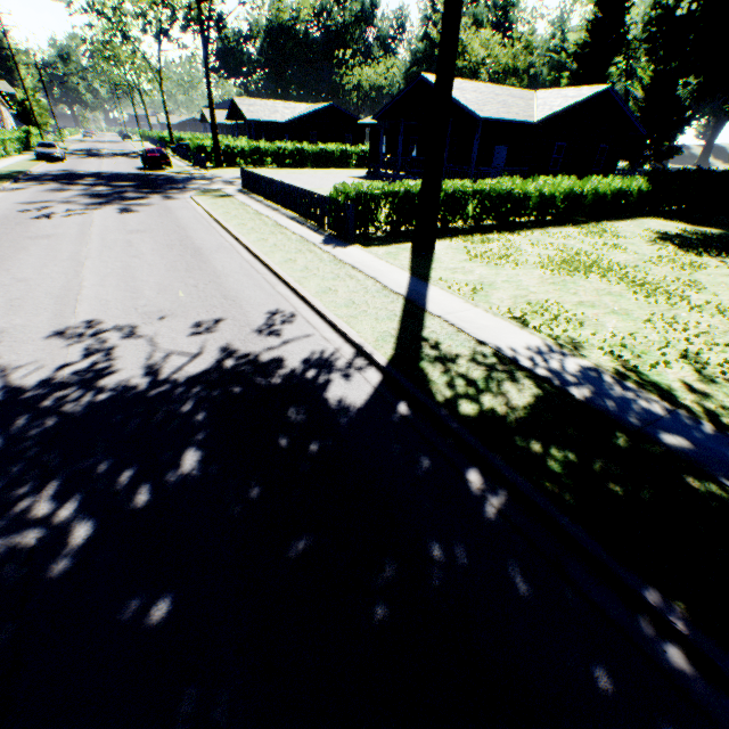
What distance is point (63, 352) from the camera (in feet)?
19.8

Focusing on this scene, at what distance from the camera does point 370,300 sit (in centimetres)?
833

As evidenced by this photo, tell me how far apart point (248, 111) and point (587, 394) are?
167 ft

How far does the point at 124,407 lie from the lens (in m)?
4.94

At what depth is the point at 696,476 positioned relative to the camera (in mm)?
4188

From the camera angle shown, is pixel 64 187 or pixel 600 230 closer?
pixel 600 230

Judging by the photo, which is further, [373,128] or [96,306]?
[373,128]

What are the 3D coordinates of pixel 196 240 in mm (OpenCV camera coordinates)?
(-5769, -4244, 12516)

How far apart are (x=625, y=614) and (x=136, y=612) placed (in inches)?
156

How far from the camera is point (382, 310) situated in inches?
309

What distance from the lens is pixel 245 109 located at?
140 ft

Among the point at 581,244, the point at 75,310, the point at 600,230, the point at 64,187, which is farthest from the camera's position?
the point at 64,187

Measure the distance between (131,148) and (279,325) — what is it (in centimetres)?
7564

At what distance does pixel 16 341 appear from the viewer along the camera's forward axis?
6293mm

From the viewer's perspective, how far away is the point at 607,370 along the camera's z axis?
241 inches

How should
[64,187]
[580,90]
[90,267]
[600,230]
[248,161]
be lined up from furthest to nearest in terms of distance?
[248,161], [580,90], [64,187], [600,230], [90,267]

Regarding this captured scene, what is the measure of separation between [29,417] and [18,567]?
2339mm

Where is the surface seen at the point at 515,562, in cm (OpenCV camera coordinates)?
(139, 182, 336)

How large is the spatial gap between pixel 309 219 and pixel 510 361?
12491mm

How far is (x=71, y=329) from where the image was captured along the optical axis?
6727 millimetres

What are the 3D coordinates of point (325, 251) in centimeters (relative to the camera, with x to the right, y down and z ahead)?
(-126, -365, 1173)

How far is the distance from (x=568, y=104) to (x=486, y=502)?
27501 millimetres

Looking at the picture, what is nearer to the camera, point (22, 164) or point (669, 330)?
point (669, 330)
